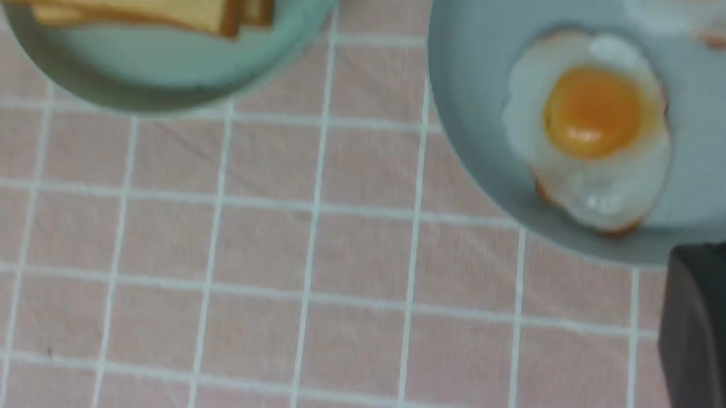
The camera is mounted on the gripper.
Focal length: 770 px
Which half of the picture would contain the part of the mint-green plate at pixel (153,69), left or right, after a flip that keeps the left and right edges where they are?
Left.
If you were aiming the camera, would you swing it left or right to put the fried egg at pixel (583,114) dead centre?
Right.
